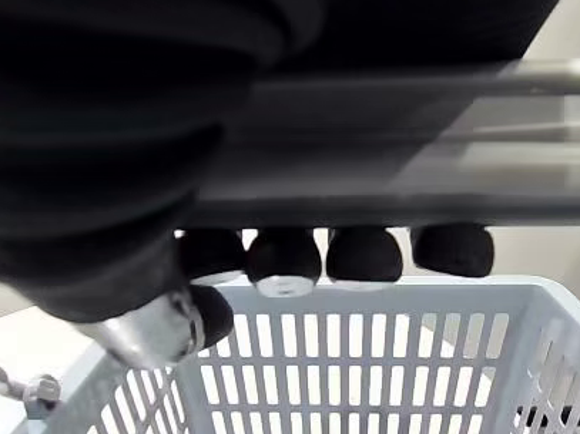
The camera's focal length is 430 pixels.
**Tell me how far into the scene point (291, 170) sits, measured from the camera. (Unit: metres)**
0.085 m

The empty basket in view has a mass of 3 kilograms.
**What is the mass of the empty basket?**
The empty basket has a mass of 3 kilograms.

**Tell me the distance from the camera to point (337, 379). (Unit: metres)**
0.280 m

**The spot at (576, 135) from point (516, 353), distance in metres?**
0.220 m

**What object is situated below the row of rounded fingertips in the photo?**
The basket is below the row of rounded fingertips.

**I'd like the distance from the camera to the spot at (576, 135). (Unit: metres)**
0.078 m

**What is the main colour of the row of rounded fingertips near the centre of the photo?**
Black

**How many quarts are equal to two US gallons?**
Eight quarts

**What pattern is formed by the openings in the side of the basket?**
Rows of upright slots

